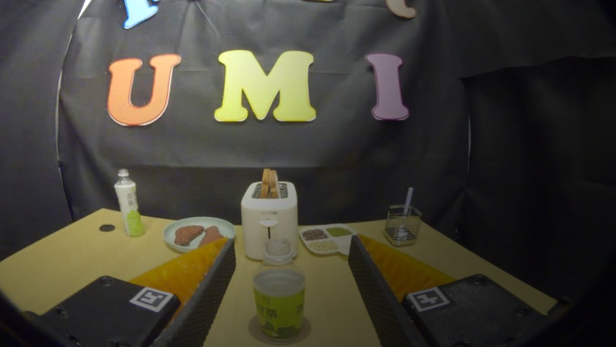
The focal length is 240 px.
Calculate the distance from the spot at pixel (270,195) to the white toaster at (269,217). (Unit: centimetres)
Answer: 7.5 cm
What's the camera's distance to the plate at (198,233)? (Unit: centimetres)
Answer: 56.9 cm
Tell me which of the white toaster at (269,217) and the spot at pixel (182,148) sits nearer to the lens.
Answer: the white toaster at (269,217)
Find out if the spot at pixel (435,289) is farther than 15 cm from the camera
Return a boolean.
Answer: false
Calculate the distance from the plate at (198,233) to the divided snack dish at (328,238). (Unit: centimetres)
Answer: 34.0 cm
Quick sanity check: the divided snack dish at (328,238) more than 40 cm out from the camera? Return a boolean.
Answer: true
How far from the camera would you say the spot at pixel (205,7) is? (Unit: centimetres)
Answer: 63.2 cm
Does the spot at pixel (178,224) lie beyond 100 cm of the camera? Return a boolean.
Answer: false
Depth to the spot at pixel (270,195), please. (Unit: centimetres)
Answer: 53.4 cm
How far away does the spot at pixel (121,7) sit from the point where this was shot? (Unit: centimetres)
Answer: 51.1 cm
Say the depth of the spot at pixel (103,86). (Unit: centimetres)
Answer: 57.4 cm
